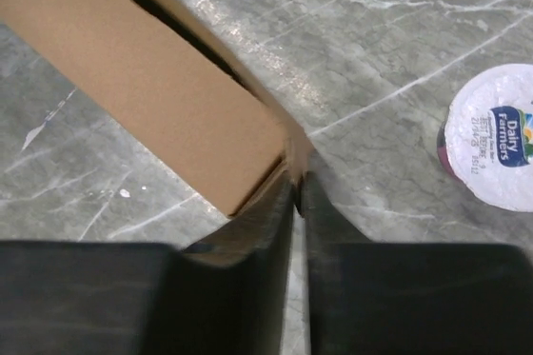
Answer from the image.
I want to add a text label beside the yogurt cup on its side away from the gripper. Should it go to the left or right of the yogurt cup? right
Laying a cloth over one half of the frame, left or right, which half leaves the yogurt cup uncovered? left
